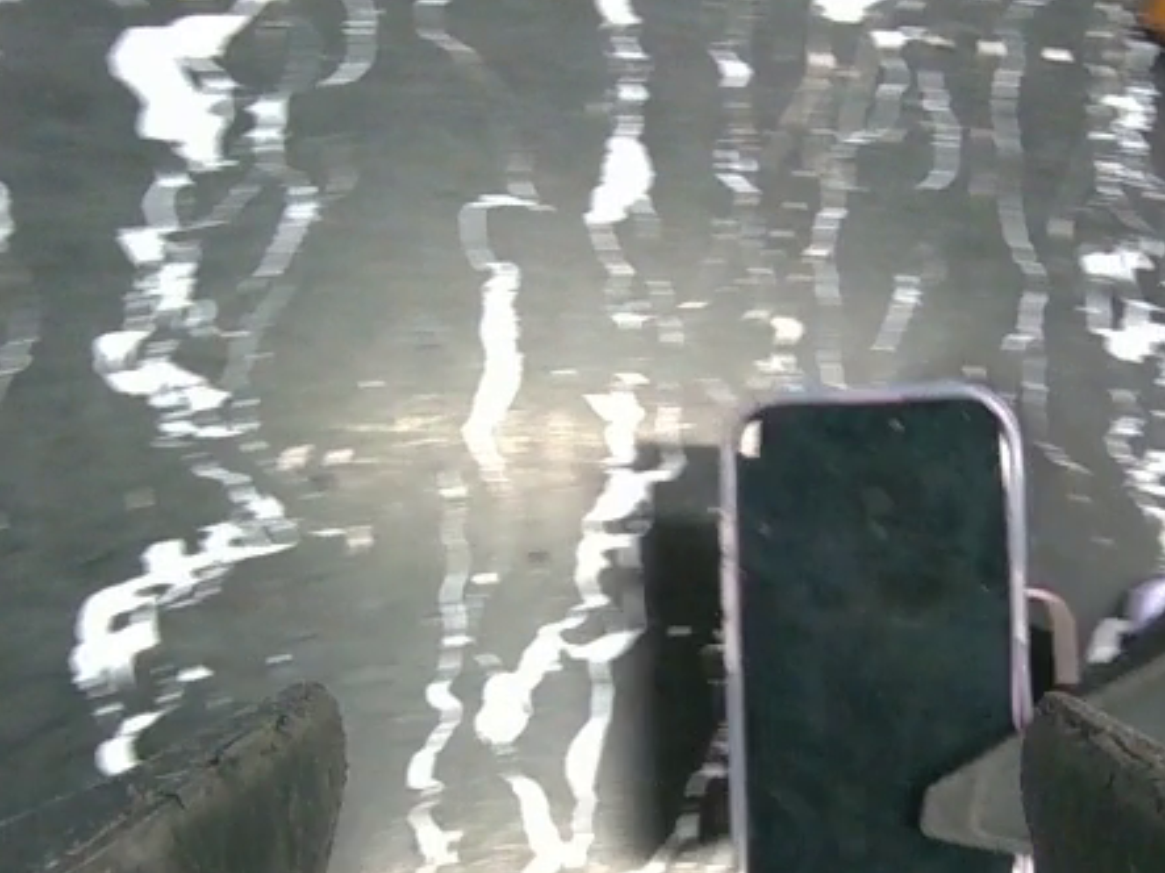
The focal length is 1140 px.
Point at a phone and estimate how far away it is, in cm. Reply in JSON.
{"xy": [869, 498], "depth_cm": 28.9}
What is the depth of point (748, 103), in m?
0.359
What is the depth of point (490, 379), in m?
0.332
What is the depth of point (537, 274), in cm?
33.7
